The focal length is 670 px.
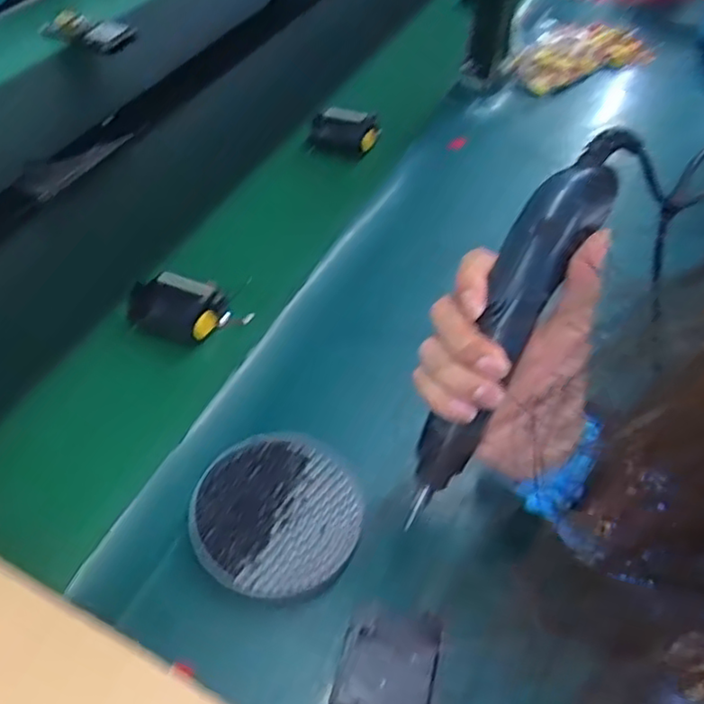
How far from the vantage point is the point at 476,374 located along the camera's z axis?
355 mm

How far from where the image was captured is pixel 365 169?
2.517 feet

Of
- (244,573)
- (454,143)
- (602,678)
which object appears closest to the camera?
(244,573)

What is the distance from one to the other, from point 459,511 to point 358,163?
426 millimetres

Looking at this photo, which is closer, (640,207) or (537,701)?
(640,207)

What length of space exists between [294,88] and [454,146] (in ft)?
1.77

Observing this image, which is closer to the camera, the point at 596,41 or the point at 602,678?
the point at 602,678

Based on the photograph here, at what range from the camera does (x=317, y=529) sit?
0.46 metres

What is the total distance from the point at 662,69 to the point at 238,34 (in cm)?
67.7

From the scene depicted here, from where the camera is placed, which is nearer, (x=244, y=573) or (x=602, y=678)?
(x=244, y=573)

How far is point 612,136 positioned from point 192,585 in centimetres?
36.7

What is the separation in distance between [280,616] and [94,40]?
2.807ft

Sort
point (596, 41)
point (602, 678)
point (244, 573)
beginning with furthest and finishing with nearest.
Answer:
1. point (596, 41)
2. point (602, 678)
3. point (244, 573)

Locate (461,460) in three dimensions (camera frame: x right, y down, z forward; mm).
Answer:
(63, 62, 386)

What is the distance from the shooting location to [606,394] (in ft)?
1.32

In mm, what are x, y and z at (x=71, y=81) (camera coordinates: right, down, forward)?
(-415, -400, 992)

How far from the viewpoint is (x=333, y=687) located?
1.332 feet

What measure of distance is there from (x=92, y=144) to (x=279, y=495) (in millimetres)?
489

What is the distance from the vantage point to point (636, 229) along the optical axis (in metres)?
0.37

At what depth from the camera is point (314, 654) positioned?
1.394ft

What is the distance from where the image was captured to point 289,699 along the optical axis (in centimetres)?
40.7

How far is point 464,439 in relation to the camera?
37.5cm

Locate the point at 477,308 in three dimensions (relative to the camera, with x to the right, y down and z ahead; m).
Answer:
(0.066, -0.023, 0.353)
